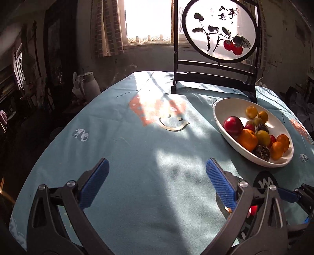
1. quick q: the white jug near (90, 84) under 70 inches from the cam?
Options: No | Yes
Yes
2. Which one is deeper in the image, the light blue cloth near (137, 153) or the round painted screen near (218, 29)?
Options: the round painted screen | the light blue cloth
the round painted screen
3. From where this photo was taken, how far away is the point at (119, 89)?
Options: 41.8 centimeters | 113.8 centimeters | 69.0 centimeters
41.8 centimeters
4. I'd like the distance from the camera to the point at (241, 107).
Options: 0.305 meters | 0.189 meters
0.305 meters
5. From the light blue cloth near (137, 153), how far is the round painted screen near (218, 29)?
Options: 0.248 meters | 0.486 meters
0.486 meters
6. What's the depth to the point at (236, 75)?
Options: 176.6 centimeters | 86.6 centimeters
86.6 centimeters
